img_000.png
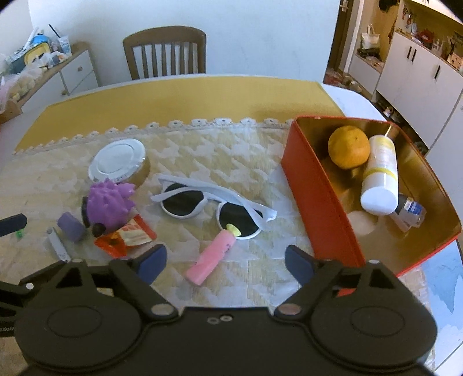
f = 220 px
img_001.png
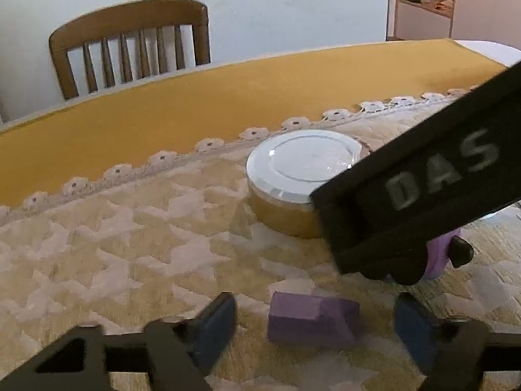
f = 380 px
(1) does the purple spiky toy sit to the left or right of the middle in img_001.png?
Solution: right
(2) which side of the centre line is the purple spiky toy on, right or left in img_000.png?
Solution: left
